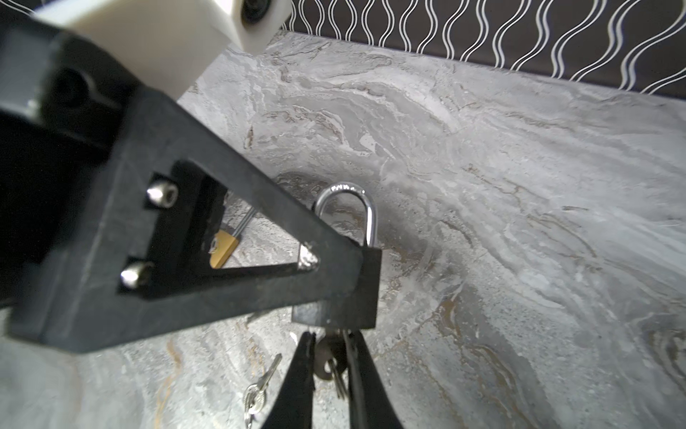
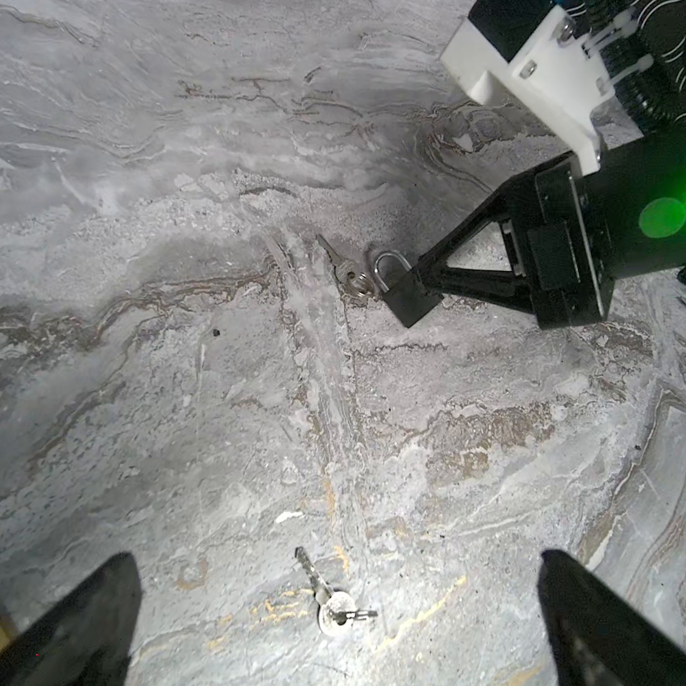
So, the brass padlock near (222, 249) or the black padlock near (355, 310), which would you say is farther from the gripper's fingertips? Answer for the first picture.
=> brass padlock
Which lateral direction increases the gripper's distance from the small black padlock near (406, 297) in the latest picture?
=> left
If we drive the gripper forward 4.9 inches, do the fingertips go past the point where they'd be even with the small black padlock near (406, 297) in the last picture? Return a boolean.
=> false
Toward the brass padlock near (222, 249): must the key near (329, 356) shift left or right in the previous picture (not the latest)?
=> left
